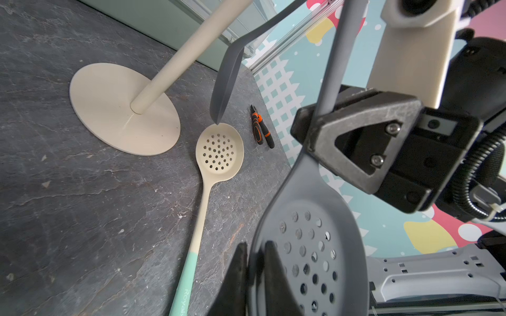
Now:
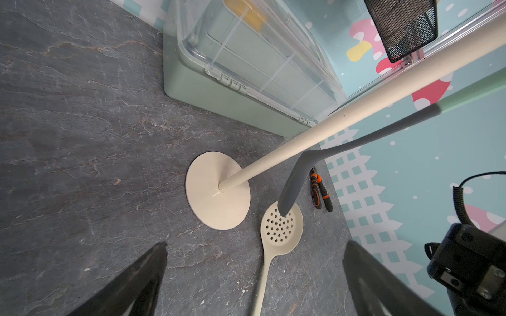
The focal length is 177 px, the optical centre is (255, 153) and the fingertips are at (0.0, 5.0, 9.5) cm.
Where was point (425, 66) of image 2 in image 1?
out of view
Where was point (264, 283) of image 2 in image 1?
[204, 208]
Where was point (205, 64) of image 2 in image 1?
out of view
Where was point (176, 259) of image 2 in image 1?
[68, 186]
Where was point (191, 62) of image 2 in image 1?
out of view
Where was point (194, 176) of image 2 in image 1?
[84, 90]
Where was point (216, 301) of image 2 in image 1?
[143, 228]
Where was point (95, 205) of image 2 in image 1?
out of view
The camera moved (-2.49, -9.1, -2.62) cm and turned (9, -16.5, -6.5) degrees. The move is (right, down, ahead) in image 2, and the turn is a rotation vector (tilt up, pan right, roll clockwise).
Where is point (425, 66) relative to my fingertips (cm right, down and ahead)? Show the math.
Same point in image 1: out of view, so can't triangulate
Estimated depth ≈ 13.6 cm
Right of the camera ≈ 13.1 cm
Down from the camera ≈ -6.3 cm
From the fingertips = (right, down, depth) − fingertips = (13.1, -6.3, 13.6) − (0.0, 5.0, 9.5) = (13.1, -11.3, 4.1) cm
Is that point where the fingertips would close? no
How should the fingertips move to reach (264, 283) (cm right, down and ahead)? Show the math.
Same point in image 1: (204, 208)
Lens distortion: small, but non-square pixels can throw off triangulation
Estimated depth ≈ 30.3 cm
Right of the camera ≈ 1.6 cm
Down from the camera ≈ 21.0 cm
From the fingertips = (right, down, depth) − fingertips = (1.6, 21.0, 30.3) − (0.0, 5.0, 9.5) = (1.6, 16.0, 20.8) cm
Is that point where the fingertips would close? no
